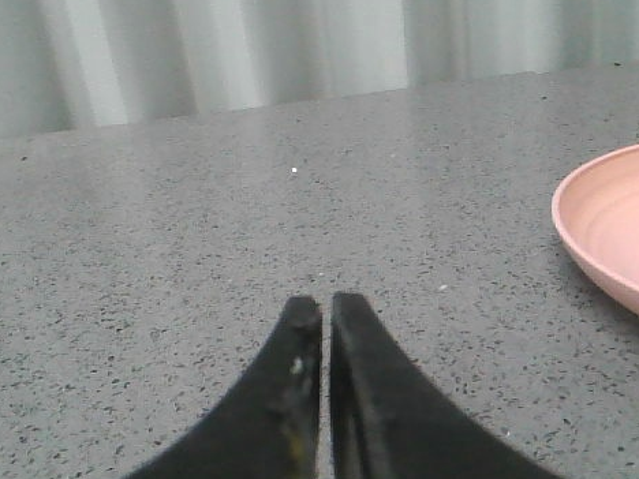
how far apart the surface at (398, 205) and the surface at (505, 440)
The distance is about 8 inches.
how far apart the surface at (567, 386) and the surface at (152, 90)
The distance is about 22 inches.
how far apart the surface at (421, 280) and the surface at (105, 332)
The distance is about 6 inches.
Report the depth value at the surface at (152, 90).
Estimated at 28 inches.
I'd like the distance from the camera to the surface at (492, 257).
13 inches.
Tell which is farther away: the surface at (105, 332) or the surface at (398, 205).
The more distant is the surface at (398, 205).
From the camera, how far is the surface at (421, 280)?
Close to 13 inches.
Could you estimate how far the surface at (567, 386) is from the camera?
About 10 inches.
